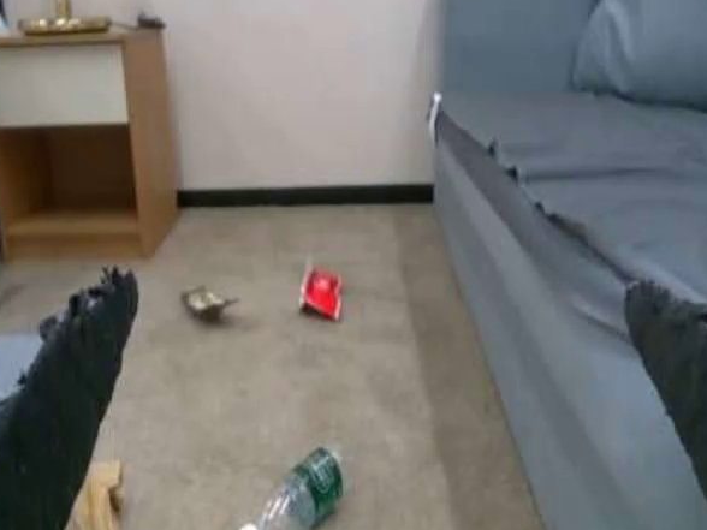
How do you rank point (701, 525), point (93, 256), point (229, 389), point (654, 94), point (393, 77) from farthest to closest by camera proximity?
point (393, 77) → point (93, 256) → point (654, 94) → point (229, 389) → point (701, 525)

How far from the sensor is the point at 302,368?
1.119 metres

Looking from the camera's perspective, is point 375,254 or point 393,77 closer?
point 375,254

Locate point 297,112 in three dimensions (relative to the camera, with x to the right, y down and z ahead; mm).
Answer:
(-182, -364, 1873)

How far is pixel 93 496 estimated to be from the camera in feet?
2.394

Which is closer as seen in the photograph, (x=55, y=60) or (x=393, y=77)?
(x=55, y=60)

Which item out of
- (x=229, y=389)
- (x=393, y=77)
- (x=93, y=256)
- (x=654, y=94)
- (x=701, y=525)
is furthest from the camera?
(x=393, y=77)

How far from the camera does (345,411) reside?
100.4cm

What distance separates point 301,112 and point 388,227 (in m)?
0.408

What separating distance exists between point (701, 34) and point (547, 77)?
0.477 metres

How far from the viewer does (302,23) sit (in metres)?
1.813

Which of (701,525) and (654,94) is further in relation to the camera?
(654,94)

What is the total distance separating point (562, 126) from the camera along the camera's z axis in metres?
1.115

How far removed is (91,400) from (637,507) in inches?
18.84

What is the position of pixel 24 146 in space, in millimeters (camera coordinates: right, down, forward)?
(-941, -255, 1631)

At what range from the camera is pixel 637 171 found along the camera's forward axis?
0.850 meters

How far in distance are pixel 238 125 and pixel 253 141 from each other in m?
0.059

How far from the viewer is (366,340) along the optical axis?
1.209 metres

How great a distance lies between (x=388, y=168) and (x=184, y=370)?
3.294 feet

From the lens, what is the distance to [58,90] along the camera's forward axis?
145.0 centimetres

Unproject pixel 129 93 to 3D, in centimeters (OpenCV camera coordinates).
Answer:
(-57.3, -32.8, 147.4)

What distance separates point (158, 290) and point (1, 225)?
505 mm

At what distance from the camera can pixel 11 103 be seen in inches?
57.13
